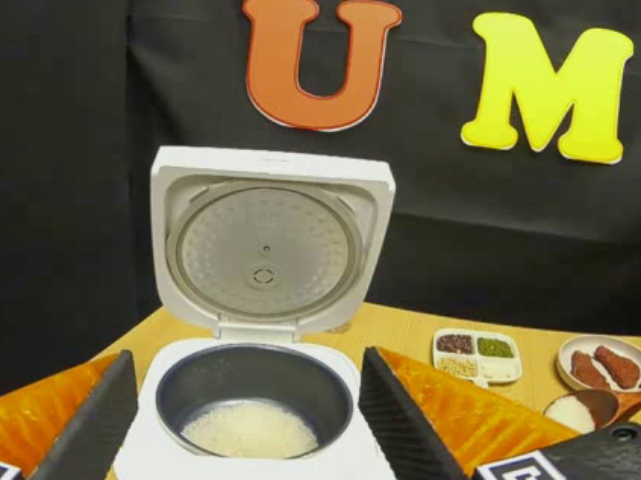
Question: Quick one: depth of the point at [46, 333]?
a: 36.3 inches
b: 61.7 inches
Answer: a

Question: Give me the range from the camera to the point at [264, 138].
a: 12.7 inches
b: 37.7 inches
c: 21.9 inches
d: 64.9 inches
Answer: b

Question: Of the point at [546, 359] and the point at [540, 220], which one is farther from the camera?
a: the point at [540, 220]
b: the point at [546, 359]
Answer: a

